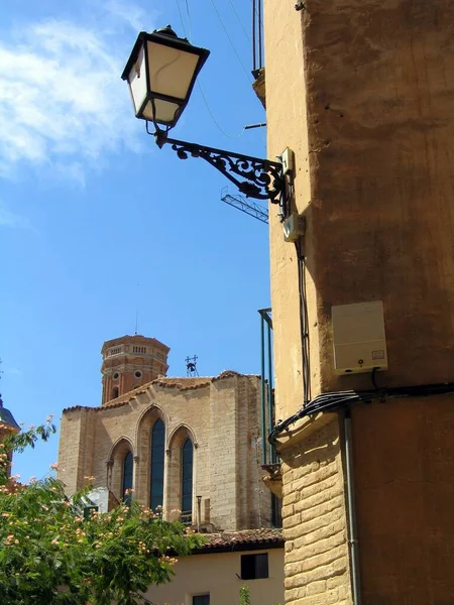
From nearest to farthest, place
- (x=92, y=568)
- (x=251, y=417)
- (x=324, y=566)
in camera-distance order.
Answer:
(x=324, y=566), (x=92, y=568), (x=251, y=417)

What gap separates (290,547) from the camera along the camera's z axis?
5484mm

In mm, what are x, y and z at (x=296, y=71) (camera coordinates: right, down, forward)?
(499, -1672, 6305)

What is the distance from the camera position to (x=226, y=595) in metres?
21.1

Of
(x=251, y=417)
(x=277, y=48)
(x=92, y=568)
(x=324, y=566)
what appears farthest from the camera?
(x=251, y=417)

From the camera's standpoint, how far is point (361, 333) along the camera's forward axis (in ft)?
16.9

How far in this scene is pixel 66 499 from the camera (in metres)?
13.3

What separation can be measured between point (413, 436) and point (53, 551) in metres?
6.59

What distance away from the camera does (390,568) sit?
4.70 metres

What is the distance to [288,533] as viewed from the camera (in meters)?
5.52

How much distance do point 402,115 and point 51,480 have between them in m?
9.10

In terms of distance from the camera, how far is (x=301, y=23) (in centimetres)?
628

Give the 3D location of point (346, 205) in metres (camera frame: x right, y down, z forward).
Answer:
(0.77, -0.63, 5.64)

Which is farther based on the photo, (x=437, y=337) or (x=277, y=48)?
(x=277, y=48)

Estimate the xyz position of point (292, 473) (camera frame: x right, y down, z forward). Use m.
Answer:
(0.42, 1.10, 5.61)

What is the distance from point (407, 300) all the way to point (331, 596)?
1.79 m

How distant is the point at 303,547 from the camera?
209 inches

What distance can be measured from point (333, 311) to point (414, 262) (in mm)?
603

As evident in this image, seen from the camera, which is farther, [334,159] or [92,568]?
[92,568]

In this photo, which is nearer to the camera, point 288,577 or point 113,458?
point 288,577

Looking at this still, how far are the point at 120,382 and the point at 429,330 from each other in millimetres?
54474

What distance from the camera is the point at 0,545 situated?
937 cm

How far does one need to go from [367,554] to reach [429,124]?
2.78 meters
